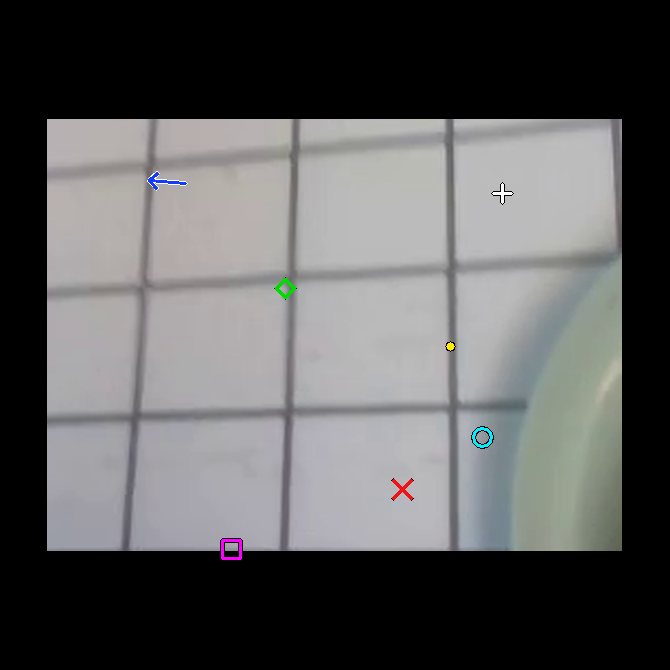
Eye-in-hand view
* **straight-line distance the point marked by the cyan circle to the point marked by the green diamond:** 3 in
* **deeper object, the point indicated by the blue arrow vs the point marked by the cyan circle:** the point indicated by the blue arrow
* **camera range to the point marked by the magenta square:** 15 in
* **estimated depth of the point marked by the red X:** 15 in
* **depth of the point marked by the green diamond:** 16 in
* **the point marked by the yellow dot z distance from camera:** 15 in
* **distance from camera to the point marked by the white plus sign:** 16 in
